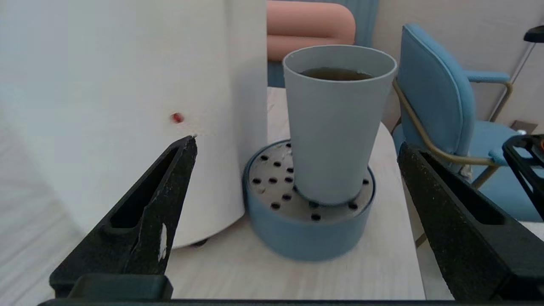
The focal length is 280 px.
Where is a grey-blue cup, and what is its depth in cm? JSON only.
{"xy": [335, 107], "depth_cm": 18.9}
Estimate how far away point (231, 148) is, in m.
0.233
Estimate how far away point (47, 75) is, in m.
0.175
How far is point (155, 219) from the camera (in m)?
0.092
